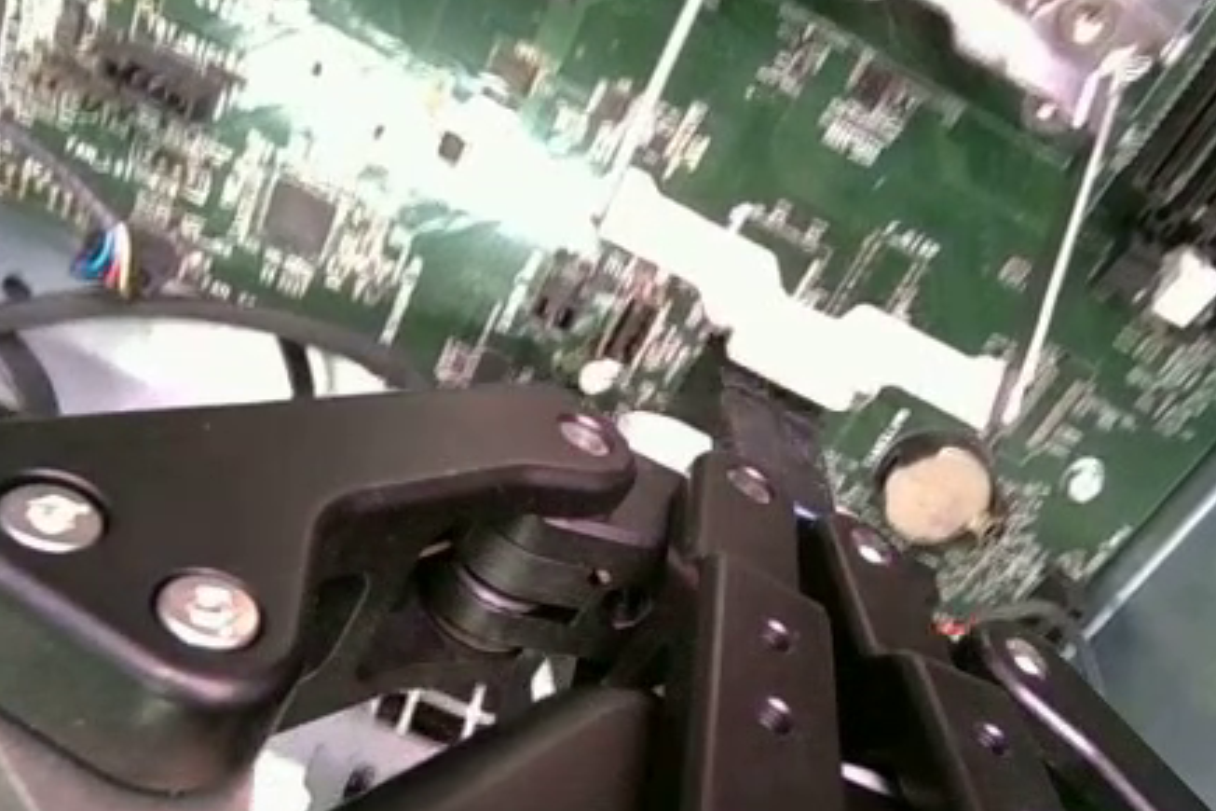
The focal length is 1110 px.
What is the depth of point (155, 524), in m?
0.07
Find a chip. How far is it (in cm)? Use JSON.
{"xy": [300, 219], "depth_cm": 18.9}
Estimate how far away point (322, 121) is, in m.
0.18
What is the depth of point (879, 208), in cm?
18.2
